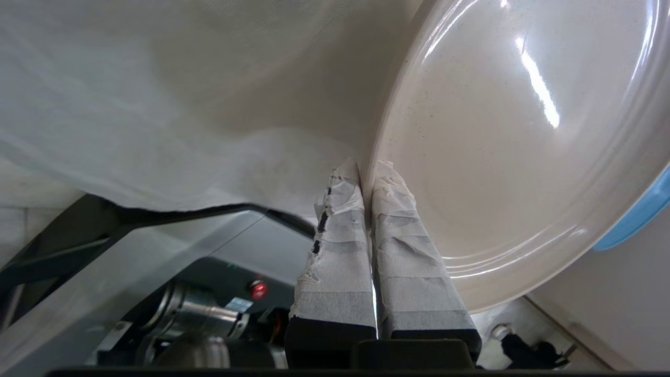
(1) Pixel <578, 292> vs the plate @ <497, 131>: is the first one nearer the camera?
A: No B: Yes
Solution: A
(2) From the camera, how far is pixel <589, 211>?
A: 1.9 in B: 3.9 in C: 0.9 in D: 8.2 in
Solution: D
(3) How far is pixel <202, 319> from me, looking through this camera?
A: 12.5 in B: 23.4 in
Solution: B
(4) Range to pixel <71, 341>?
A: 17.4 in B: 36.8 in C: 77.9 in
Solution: A
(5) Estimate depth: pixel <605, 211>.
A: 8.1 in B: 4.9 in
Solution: A
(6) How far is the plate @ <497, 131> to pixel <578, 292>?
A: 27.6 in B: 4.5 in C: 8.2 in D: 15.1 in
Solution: D
